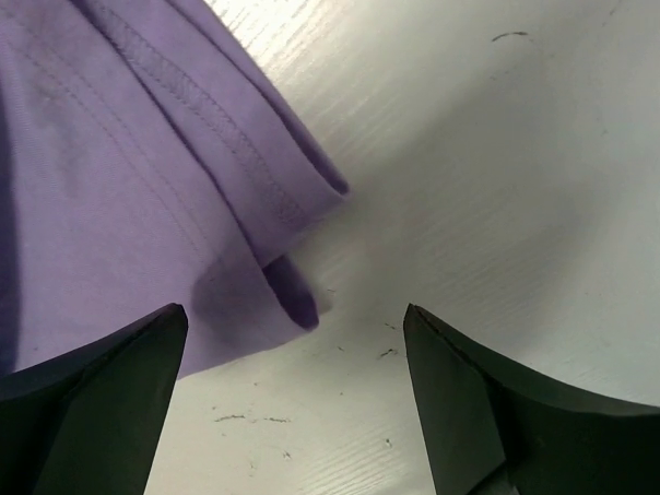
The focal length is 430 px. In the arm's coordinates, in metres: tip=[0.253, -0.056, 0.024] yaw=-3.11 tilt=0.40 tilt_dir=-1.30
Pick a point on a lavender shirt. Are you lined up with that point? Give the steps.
Lavender shirt: at (94, 165)
Going straight down, the gripper lands at: (300, 293)
Offset right in the picture ≈ -0.070 m
Offset up in the picture ≈ 0.047 m
Picture right, in the arm's axes = (cos(yaw), sin(yaw)) = (cos(-3.11), sin(-3.11)) = (-1.000, -0.032)
Picture up, in the arm's axes = (-sin(yaw), cos(yaw)) = (0.032, -1.000)
Move = offset right * picture right + offset up * picture up = -0.070 * (-1.000, -0.032) + 0.047 * (0.032, -1.000) = (0.072, -0.045) m
New position = tip + move = (0.253, -0.056) + (0.072, -0.045) = (0.325, -0.101) m
Length of the move = sqrt(0.072^2 + (-0.045)^2) = 0.085 m
Lined up (within 0.02 m)? 0.085 >= 0.02, so no
